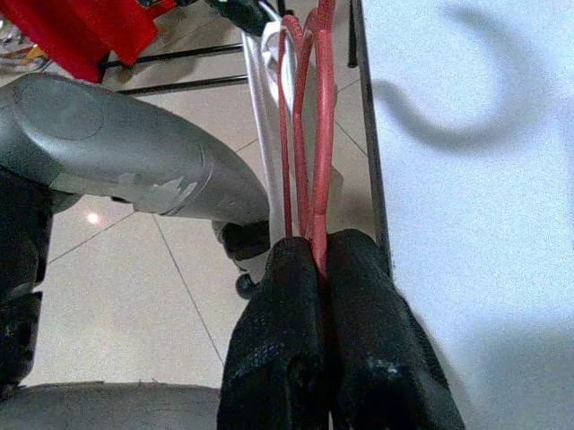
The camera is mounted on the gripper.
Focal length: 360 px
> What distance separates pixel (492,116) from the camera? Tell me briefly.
11.3 centimeters.
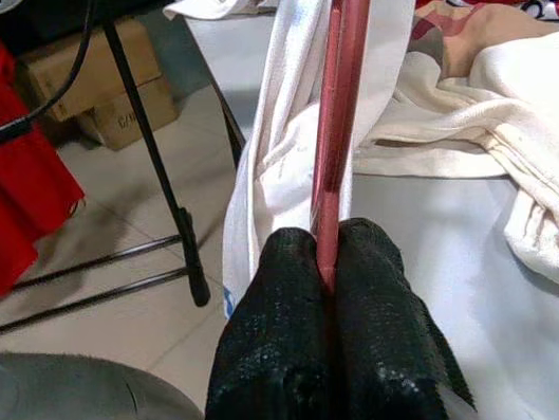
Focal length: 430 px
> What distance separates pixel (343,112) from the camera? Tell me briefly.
7.5 centimeters.
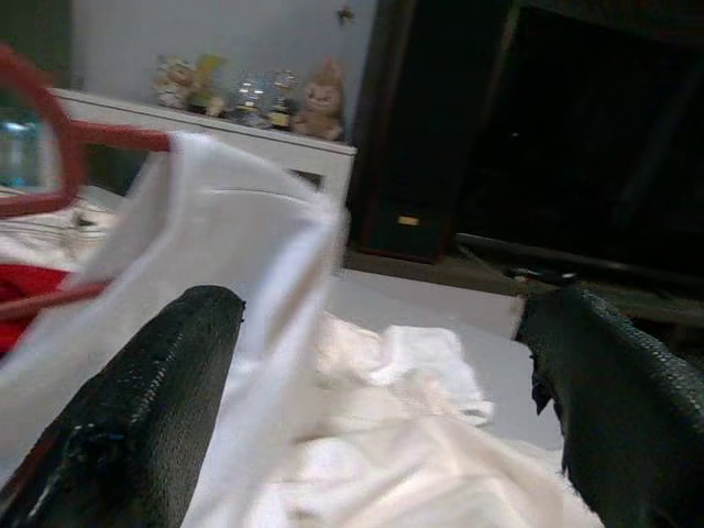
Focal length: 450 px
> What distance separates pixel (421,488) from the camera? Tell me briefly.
26.7 centimeters.
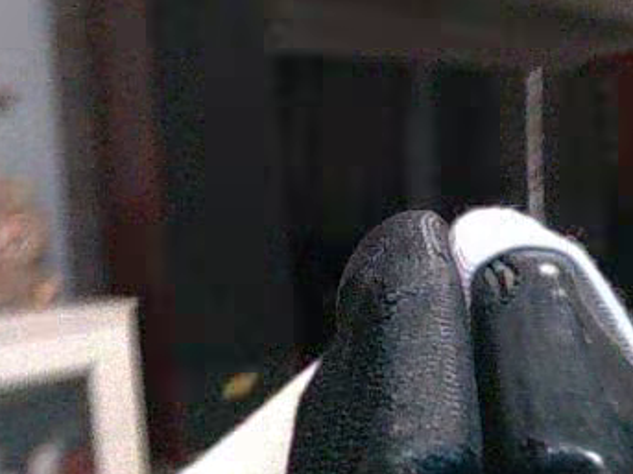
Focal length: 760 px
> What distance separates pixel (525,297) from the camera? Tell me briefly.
7.2 centimeters.
